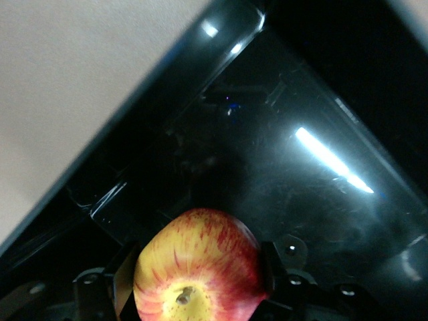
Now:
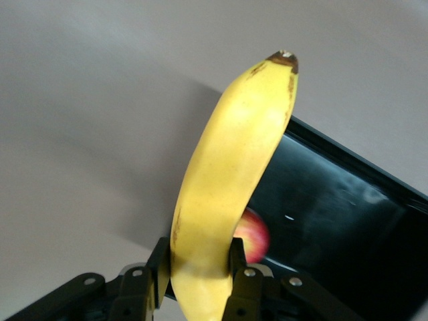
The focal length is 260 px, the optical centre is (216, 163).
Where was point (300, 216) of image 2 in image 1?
[311, 252]
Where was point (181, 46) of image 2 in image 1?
out of view
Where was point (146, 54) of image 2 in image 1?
out of view
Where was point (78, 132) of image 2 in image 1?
out of view
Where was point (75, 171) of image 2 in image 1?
out of view
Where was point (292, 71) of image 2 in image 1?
moved
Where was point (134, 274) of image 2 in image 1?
on the gripper
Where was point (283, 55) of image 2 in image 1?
out of view
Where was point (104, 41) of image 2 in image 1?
out of view
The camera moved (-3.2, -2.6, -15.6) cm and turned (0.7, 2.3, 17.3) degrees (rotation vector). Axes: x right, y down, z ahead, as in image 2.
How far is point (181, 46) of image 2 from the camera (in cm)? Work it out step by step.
Same point in image 1: out of view, so can't triangulate
Depth by eye: about 32.3 cm
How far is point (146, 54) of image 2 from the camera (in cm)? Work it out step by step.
Same point in image 1: out of view, so can't triangulate
Depth by eye: about 32.4 cm
